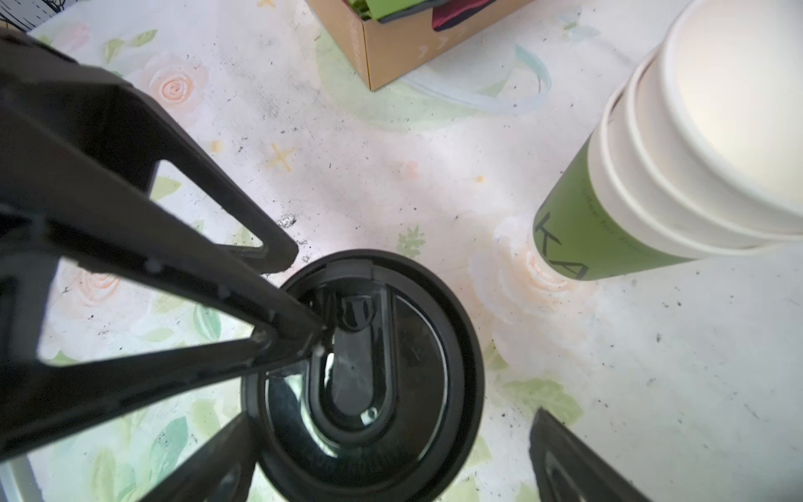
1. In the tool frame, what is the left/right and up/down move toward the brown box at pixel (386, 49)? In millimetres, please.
left: 3; up: 133
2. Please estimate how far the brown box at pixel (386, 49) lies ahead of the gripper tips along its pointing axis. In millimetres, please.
226
